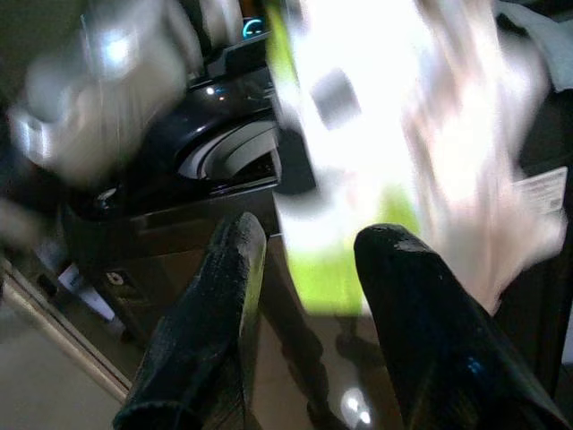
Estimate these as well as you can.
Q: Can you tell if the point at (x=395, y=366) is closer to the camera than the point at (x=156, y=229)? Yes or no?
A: Yes.
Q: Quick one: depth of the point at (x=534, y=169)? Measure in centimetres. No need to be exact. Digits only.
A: 27
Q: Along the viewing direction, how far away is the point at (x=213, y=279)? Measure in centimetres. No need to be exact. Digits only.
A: 7
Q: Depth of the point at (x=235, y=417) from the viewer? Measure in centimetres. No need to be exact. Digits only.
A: 6
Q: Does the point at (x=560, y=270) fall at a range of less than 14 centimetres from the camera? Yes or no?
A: No.
